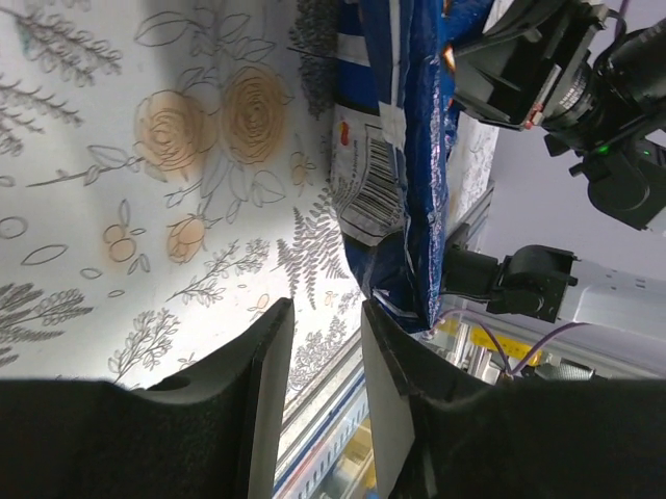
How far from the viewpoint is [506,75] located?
306 millimetres

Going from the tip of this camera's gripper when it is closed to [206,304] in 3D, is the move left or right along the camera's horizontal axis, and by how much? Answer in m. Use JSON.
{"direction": "left", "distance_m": 0.051}

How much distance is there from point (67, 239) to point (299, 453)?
0.246 metres

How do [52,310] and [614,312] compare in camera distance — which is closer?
[52,310]

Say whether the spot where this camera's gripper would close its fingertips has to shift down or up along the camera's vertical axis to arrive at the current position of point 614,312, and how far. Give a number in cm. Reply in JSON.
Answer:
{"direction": "down", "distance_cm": 4.3}

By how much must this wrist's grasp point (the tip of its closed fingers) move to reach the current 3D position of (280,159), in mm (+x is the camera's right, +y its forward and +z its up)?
(-22, 39, 63)

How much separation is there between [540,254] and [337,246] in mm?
326

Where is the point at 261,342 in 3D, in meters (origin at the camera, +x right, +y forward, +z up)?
(-0.018, 0.098, -0.021)

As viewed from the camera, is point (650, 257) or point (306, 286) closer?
point (306, 286)

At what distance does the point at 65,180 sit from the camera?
109 millimetres

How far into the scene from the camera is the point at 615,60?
1.089 ft

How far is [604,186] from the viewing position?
361 millimetres

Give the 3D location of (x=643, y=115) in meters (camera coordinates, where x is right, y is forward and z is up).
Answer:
(0.262, 0.340, 0.118)

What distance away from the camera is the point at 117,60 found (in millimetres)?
112

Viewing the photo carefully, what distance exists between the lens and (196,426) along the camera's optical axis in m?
0.048

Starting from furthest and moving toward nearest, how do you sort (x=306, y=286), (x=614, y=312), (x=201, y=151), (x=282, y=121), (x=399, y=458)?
(x=614, y=312) > (x=306, y=286) > (x=282, y=121) > (x=201, y=151) > (x=399, y=458)

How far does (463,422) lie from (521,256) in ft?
1.605

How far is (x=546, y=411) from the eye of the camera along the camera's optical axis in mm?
33

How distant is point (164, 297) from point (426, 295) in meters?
0.097

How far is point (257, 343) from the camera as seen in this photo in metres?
0.098

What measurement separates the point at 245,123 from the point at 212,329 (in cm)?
8.9

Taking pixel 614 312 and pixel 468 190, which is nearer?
pixel 614 312

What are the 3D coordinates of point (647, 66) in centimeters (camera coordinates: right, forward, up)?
(24.7, 31.7, 15.0)

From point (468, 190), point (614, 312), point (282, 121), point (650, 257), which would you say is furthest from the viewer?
point (650, 257)

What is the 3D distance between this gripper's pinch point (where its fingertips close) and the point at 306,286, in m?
0.094

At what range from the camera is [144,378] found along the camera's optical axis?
152 mm
